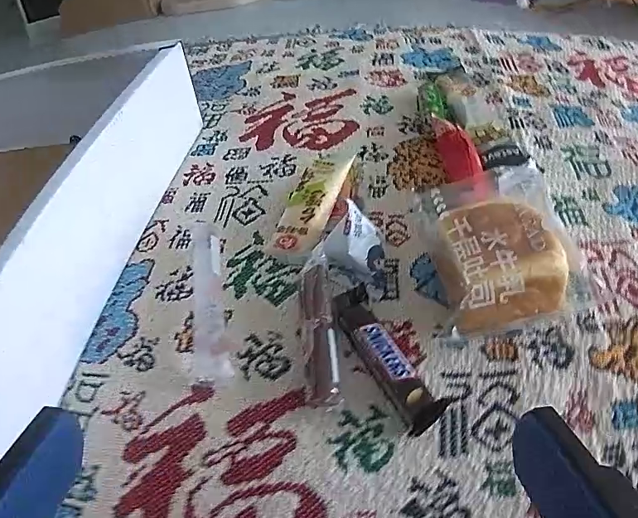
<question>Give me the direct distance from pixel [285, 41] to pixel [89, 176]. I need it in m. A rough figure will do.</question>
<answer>0.43</answer>
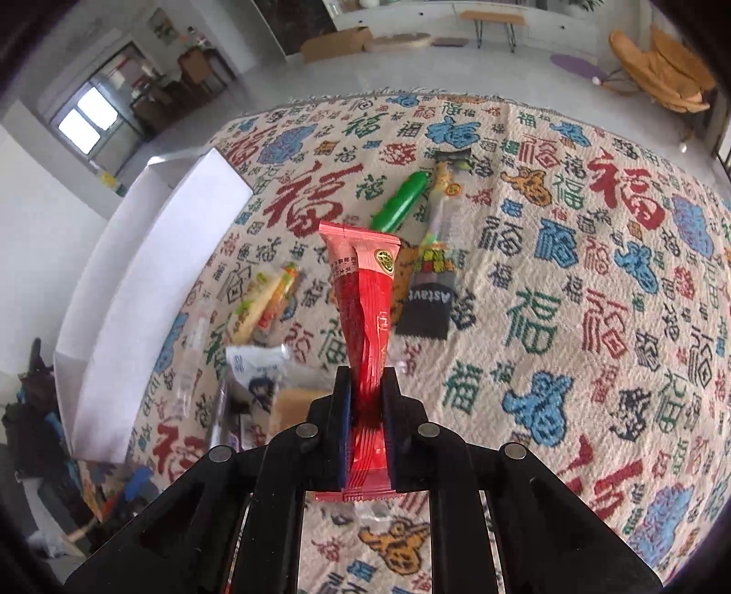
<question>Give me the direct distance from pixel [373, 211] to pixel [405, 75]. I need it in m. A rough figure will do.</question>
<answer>1.73</answer>
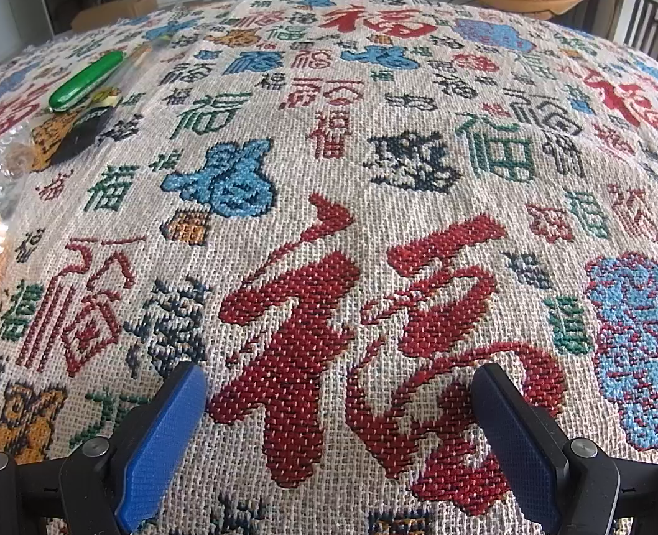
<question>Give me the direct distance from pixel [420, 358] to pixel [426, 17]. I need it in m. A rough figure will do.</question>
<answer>0.37</answer>
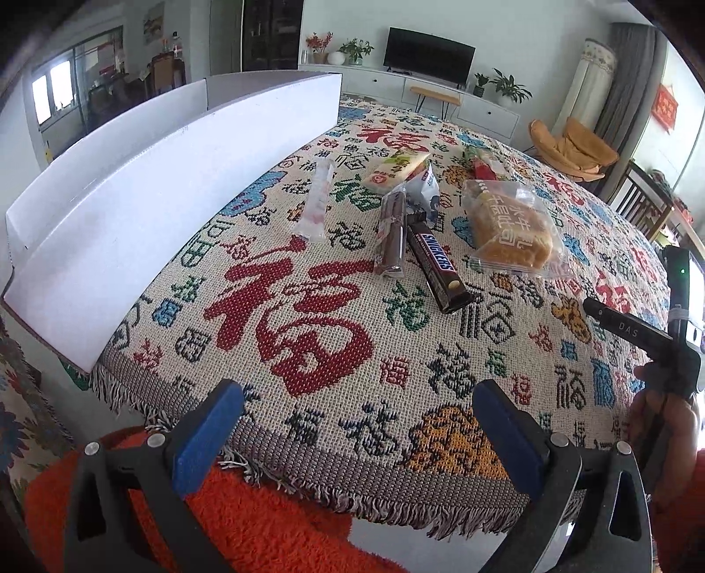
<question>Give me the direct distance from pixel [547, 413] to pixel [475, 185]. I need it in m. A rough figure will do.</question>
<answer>0.22</answer>
